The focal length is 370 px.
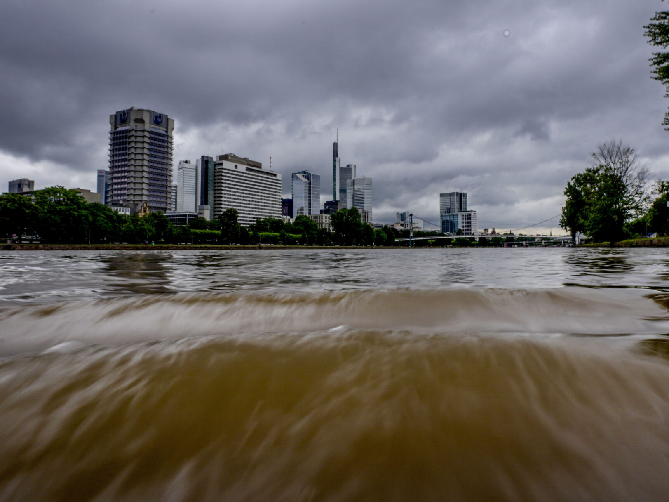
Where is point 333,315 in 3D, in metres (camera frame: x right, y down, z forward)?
(-0.03, 0.74, 4.28)

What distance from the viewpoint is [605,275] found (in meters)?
8.64

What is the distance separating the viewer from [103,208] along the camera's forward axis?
220 ft

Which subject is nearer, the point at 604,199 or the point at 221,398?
the point at 221,398

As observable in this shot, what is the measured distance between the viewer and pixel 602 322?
3.57 metres

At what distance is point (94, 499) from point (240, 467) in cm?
46

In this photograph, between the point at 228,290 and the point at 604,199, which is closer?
the point at 228,290

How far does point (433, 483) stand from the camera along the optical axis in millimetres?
1205

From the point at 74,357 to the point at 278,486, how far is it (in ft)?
6.06

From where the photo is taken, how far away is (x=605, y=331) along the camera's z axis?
310 cm

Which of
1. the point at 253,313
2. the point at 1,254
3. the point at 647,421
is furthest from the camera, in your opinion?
the point at 1,254

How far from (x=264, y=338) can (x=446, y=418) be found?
1.42 m

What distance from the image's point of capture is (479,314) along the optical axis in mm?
4055

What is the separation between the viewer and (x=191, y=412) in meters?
1.65

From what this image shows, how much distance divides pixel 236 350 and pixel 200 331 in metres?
1.45

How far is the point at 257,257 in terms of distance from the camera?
23.4 m

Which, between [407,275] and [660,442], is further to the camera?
[407,275]

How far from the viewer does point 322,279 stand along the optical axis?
865 centimetres

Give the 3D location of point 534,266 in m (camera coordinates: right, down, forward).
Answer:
(7.18, 0.55, 14.01)

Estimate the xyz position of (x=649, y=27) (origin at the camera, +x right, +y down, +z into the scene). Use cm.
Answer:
(1474, -1054, 1835)

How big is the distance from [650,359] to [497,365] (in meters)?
0.80

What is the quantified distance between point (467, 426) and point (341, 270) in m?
10.4

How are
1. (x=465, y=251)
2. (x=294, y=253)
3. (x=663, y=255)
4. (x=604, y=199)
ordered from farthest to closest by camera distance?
(x=465, y=251) > (x=604, y=199) > (x=294, y=253) > (x=663, y=255)
